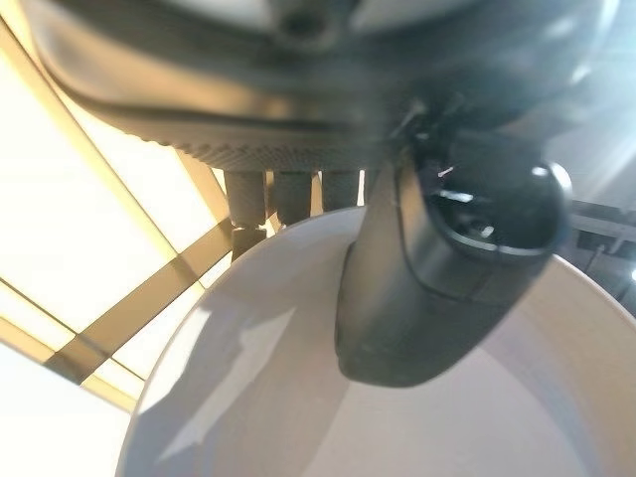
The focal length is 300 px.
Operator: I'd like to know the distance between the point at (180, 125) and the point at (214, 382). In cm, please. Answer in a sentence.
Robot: The actual distance between the point at (180, 125) and the point at (214, 382) is close to 6.9 centimeters.
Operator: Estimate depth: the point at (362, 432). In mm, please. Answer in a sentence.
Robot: The distance between the lens and the point at (362, 432) is 108 millimeters.
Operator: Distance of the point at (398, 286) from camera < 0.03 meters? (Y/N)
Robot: N
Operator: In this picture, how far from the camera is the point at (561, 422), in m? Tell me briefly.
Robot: The depth of the point at (561, 422) is 0.112 meters.
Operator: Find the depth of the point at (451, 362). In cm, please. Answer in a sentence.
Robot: The point at (451, 362) appears at a camera distance of 7.6 centimeters.
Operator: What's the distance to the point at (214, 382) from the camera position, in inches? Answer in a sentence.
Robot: The point at (214, 382) has a depth from the camera of 3.5 inches.
